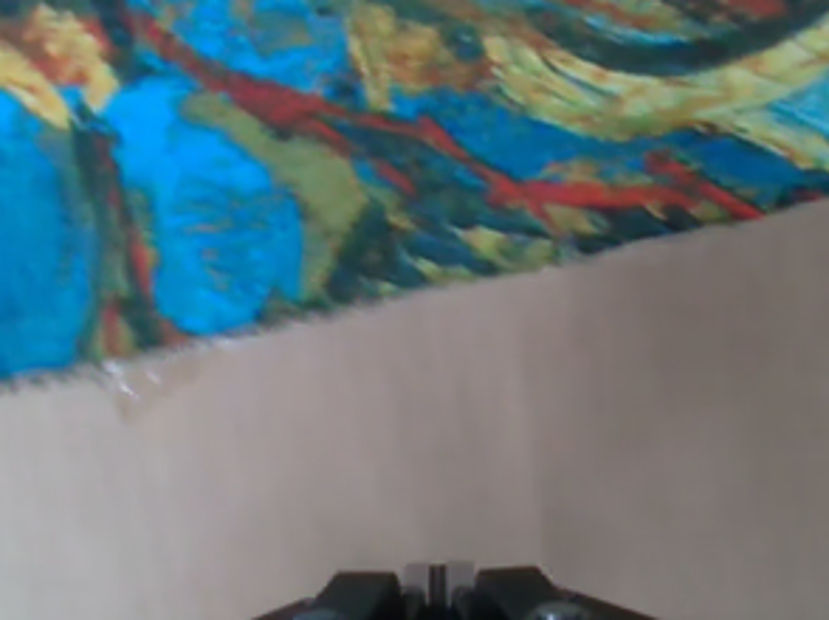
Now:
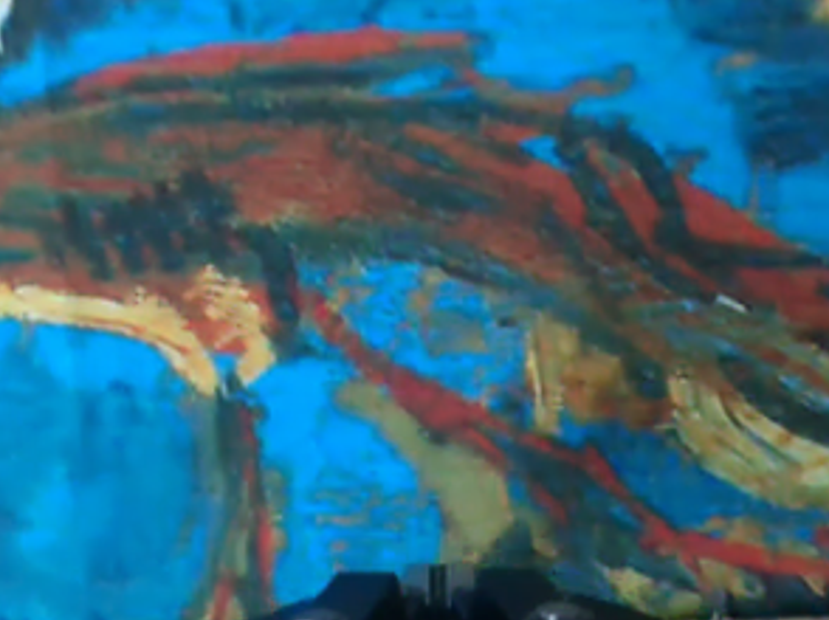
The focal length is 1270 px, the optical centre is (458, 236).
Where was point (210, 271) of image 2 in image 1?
[43, 10]
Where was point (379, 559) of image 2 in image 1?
[249, 262]
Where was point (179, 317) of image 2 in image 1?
[22, 58]
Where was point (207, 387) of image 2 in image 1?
[60, 121]
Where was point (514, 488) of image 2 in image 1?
[361, 169]
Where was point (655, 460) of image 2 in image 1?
[485, 118]
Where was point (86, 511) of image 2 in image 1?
out of view
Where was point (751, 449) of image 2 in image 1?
[571, 91]
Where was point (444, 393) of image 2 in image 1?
[280, 89]
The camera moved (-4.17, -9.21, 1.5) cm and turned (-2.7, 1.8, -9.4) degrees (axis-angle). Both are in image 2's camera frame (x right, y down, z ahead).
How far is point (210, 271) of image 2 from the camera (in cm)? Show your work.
Match in image 1: (43, 10)
Lens distortion: small
With the camera's turn undone = (43, 10) rotated by (2.7, -1.8, 9.4) degrees = (42, -125)
Parallax in y = -125 − 271 = -396 px
Pixels from centre = -125 − 236 = -361 px
Depth = (focal length × move down − pixels from centre × move ahead) ÷ parallax = (1270 × (-9.21) − (-361) × 1.5) ÷ (-396) = (-11696.7 − (-541.5)) ÷ (-396) = -11155.2 ÷ (-396) = 28.2 cm
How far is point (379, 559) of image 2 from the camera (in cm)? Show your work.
Match in image 1: (249, 262)
Lens distortion: small
With the camera's turn undone = (249, 262) rotated by (2.7, -1.8, 9.4) degrees = (211, 164)
Parallax in y = 164 − 559 = -395 px
Pixels from centre = 164 − 236 = -72 px
Depth = (focal length × move down − pixels from centre × move ahead) ÷ parallax = (1270 × (-9.21) − (-72) × 1.5) ÷ (-395) = (-11696.7 − (-108)) ÷ (-395) = -11588.7 ÷ (-395) = 29.3 cm
